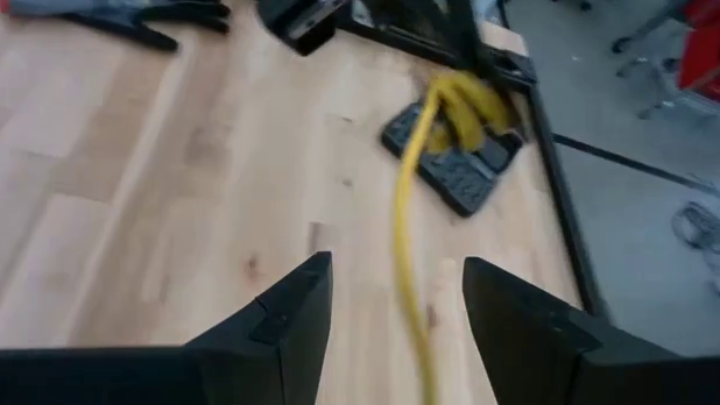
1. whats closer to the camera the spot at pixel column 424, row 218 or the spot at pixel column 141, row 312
spot at pixel column 141, row 312
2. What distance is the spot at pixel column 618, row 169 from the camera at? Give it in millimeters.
2101
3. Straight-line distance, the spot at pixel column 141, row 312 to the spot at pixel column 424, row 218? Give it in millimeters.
300
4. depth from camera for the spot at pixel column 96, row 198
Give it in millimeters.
330
